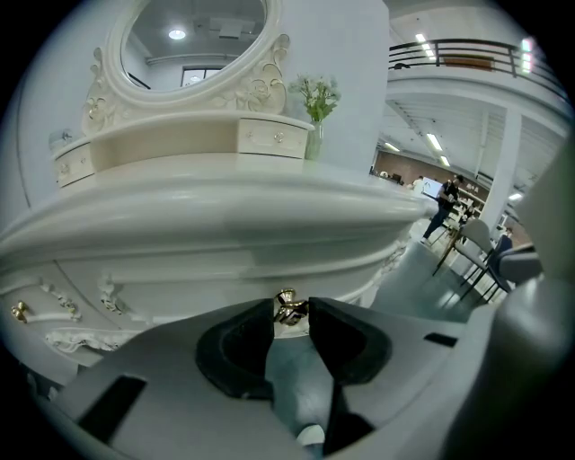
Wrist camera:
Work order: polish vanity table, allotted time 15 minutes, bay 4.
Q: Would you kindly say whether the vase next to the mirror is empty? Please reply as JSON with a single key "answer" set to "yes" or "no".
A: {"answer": "no"}
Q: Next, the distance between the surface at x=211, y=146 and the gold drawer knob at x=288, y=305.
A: Around 35.8cm, point to point.
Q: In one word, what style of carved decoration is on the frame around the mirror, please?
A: Floral
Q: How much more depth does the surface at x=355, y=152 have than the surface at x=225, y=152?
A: About 28.1cm further away.
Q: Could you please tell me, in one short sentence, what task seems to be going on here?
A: The gripper seems to be grasping a gold knob to open or close a drawer.
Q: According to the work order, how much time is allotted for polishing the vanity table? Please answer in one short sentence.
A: The allotted time is 15 minutes.
